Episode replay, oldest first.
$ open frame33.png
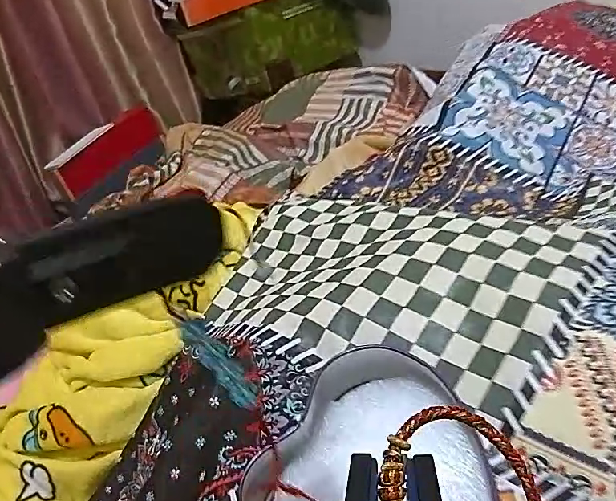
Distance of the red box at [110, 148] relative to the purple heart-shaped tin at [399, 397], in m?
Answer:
~1.085 metres.
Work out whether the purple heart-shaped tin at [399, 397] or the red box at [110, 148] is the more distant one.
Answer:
The red box.
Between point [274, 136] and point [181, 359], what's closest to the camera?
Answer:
Point [181, 359].
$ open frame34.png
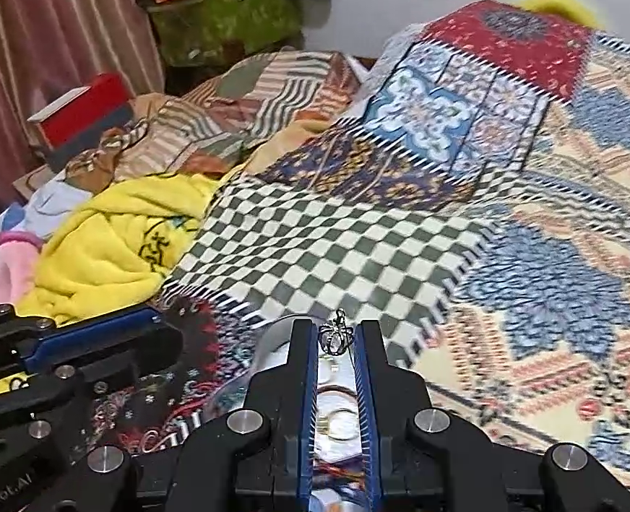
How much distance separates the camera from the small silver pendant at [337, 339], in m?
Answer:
~0.259 metres.
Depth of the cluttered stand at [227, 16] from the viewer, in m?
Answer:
~1.349 metres.
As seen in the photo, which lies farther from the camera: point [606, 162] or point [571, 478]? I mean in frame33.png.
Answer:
Point [606, 162].
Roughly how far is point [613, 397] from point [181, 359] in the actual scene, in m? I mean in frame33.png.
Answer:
~0.272 metres.
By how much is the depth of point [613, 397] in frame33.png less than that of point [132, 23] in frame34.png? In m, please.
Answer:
1.332 metres.
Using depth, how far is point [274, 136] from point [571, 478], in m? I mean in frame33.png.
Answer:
~0.902 metres.
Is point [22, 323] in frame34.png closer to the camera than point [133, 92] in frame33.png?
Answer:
Yes.
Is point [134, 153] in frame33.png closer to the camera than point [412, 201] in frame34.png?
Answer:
No.
